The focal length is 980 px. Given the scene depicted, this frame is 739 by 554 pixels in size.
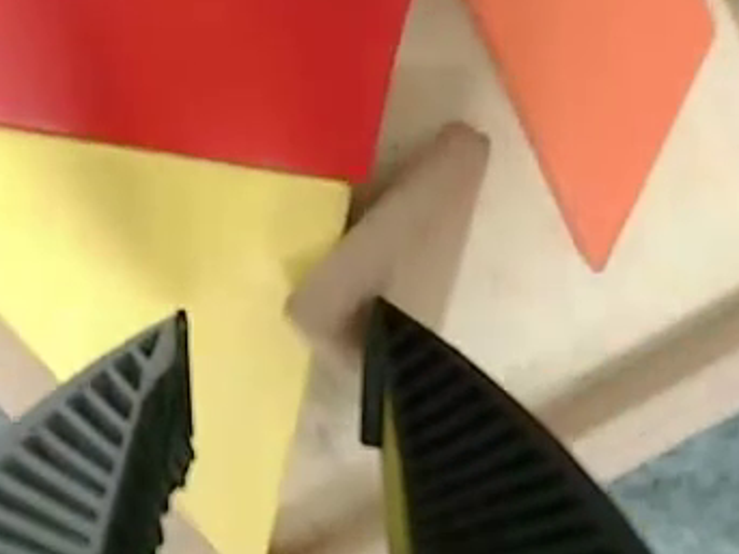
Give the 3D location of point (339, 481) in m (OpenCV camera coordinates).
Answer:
(-0.005, 0.030, 0.148)

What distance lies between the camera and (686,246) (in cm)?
12.7

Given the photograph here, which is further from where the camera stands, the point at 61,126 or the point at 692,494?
the point at 692,494

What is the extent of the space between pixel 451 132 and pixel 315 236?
0.067 feet

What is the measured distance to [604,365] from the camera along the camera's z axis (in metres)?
0.138

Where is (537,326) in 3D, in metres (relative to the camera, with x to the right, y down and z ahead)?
(0.022, 0.006, 0.133)

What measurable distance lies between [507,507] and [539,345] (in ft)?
0.151

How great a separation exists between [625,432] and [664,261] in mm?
26

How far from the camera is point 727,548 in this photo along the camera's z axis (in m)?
0.162

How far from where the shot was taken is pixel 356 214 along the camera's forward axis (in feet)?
0.399

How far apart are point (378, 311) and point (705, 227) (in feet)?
0.138

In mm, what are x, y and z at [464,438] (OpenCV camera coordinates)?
(9, 16, 100)

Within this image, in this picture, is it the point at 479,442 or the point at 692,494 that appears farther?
the point at 692,494

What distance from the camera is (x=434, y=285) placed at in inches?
5.00

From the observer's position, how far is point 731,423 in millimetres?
147

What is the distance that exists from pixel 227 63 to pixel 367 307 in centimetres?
3.7

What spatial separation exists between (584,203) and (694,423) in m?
0.040

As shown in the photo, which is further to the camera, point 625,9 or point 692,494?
point 692,494

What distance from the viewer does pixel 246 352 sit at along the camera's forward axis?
0.128 metres

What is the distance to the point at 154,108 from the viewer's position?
0.354 ft

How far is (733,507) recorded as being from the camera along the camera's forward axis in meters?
0.157
